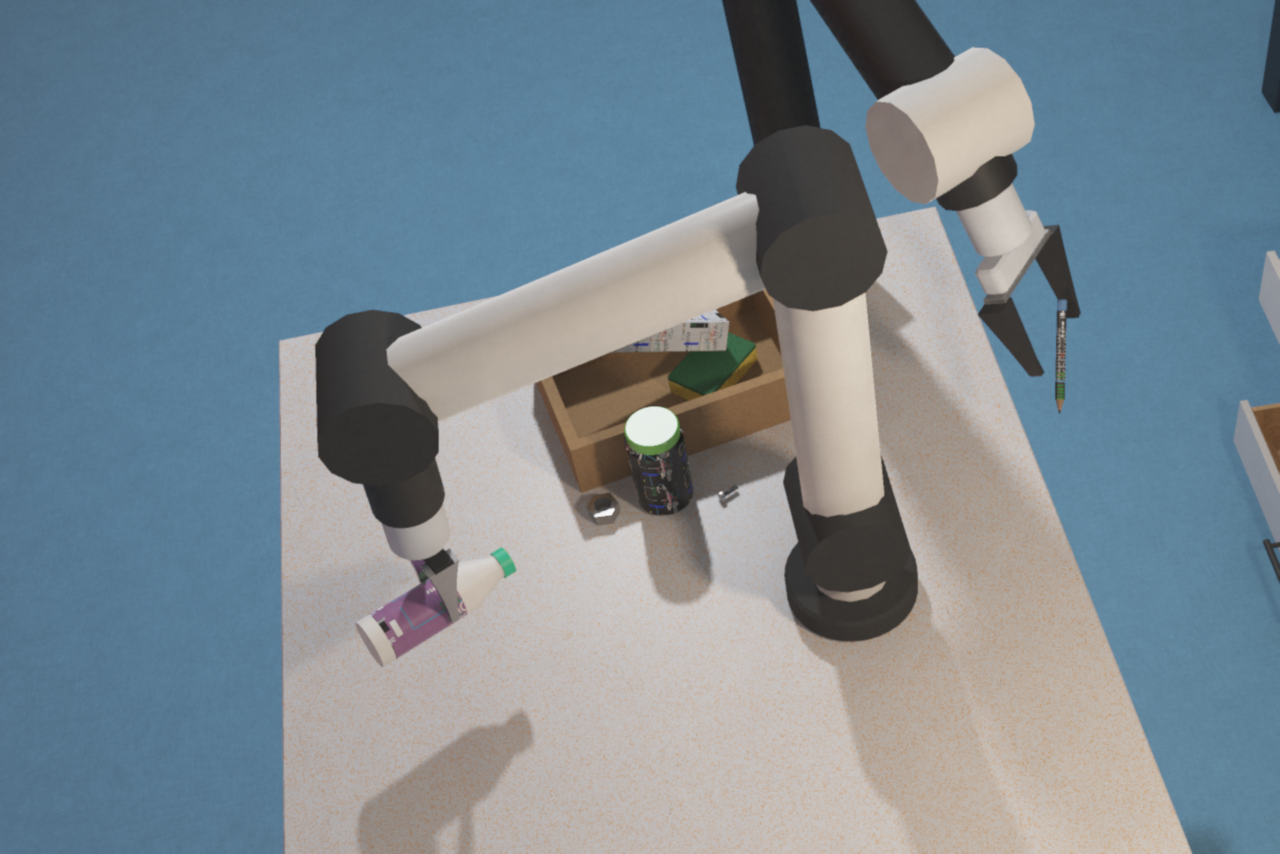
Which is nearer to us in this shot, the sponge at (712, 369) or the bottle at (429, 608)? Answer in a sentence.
Comparing the sponge at (712, 369) and the bottle at (429, 608), the smaller distance from the camera belongs to the bottle.
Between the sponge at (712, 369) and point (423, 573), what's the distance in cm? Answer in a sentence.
The 3D distance between the sponge at (712, 369) and point (423, 573) comes to 47 centimeters.
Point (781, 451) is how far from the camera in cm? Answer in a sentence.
From the look of it, point (781, 451) is 205 centimeters from the camera.
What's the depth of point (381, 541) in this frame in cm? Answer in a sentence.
The photo places point (381, 541) at a depth of 204 centimeters.
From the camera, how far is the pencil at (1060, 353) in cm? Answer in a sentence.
From the viewpoint of this photo, the pencil at (1060, 353) is 181 centimeters away.
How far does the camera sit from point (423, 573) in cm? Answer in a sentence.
Point (423, 573) sits 182 centimeters from the camera.
